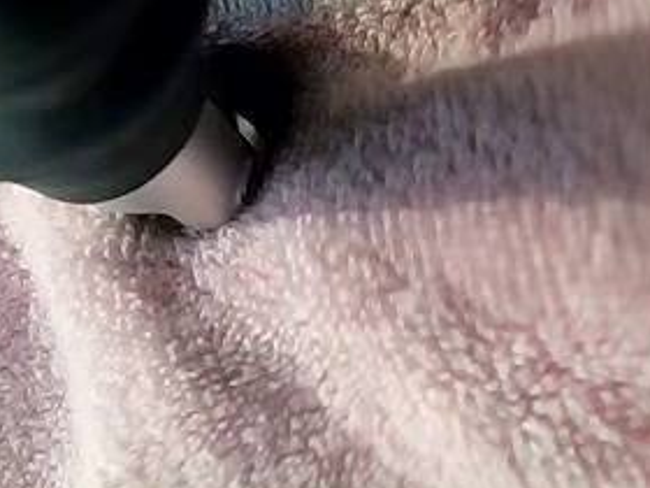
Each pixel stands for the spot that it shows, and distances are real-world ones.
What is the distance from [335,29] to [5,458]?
0.078m

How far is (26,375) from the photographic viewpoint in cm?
10.3

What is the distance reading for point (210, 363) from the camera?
0.298ft

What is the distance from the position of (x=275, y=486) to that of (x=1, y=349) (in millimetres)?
44

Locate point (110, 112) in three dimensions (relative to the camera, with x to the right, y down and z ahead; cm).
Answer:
(-2.0, -1.2, 6.8)

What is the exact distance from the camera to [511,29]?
9.7 centimetres

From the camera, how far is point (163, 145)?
0.082 m

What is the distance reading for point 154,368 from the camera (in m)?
0.092

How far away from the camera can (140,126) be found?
74 mm

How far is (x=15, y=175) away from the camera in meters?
0.072

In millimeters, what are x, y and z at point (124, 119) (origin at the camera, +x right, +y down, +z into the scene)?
(-20, -12, 70)

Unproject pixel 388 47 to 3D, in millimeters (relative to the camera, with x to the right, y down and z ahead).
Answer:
(8, -25, 92)

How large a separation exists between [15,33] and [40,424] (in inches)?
2.71

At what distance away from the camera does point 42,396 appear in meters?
0.102

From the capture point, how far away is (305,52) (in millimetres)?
91
